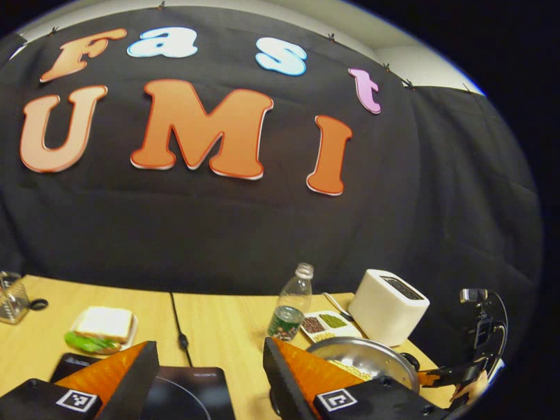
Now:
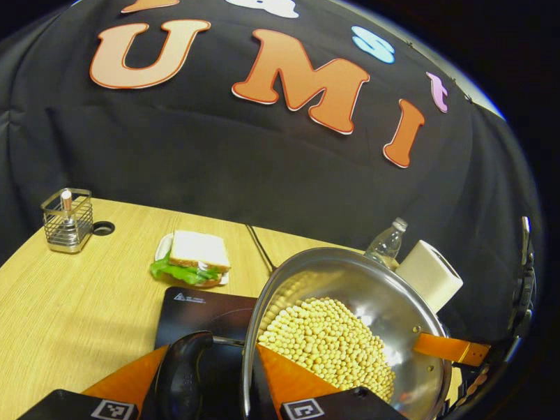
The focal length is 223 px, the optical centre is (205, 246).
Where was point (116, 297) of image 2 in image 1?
[37, 360]
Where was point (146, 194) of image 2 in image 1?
[81, 269]
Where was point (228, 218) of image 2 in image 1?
[158, 288]
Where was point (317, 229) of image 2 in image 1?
[252, 285]
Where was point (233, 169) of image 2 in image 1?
[149, 239]
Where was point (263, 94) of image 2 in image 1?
[160, 158]
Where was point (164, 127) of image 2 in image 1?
[83, 208]
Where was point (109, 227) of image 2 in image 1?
[44, 303]
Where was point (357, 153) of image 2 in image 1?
[275, 194]
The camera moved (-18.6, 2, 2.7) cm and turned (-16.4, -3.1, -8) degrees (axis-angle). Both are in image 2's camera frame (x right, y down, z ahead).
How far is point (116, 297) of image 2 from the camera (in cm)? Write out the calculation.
Same point in image 1: (37, 360)
Lens distortion: too large to triangulate
Estimated depth ~ 31.1 cm
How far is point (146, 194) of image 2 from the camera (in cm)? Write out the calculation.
Same point in image 1: (81, 269)
Lens distortion: too large to triangulate
Estimated depth ~ 61.8 cm
